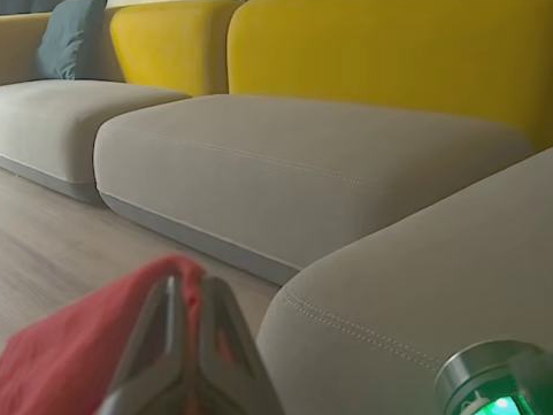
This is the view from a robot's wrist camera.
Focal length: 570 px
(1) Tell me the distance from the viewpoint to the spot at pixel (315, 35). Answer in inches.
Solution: 68.5 in
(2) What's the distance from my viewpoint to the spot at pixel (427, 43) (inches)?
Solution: 59.1 in
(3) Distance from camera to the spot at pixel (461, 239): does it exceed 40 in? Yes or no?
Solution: no
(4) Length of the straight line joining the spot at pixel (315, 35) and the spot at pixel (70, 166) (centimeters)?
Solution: 90.9 cm
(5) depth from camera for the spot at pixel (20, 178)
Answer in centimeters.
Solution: 229.3 cm
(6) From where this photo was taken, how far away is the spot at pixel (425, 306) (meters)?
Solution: 0.586 m
